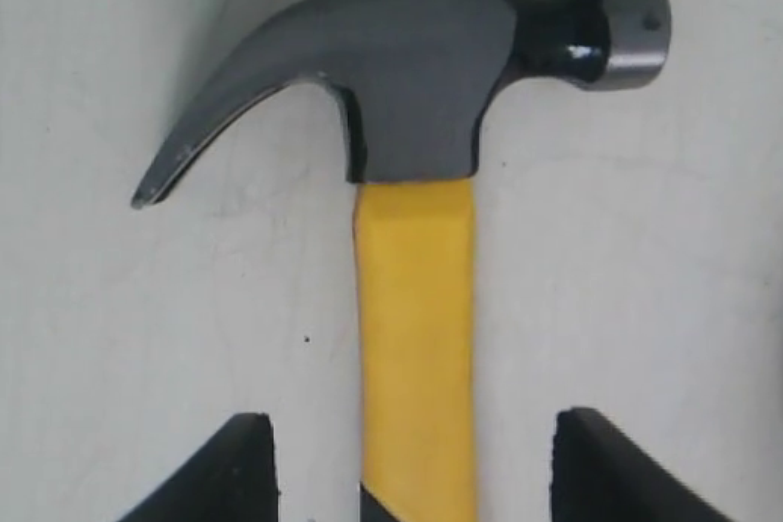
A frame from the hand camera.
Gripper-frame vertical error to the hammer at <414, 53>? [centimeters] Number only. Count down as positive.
-6.1
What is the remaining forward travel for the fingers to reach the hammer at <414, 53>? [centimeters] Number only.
3.7
